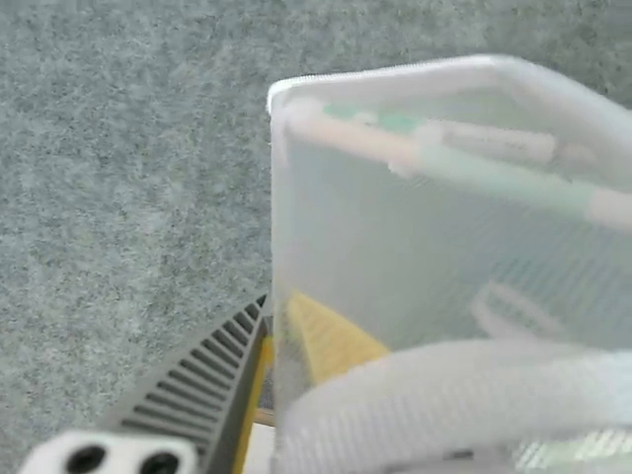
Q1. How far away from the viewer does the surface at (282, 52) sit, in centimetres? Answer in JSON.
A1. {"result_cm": 22.8}

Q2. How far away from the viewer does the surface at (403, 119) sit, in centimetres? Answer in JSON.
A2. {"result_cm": 19.3}

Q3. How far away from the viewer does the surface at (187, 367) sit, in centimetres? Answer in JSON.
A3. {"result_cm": 7.5}

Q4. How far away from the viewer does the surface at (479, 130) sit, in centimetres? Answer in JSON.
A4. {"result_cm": 19.5}

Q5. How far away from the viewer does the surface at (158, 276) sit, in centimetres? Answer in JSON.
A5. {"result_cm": 24.6}

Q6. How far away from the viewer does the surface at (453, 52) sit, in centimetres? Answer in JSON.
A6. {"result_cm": 23.4}

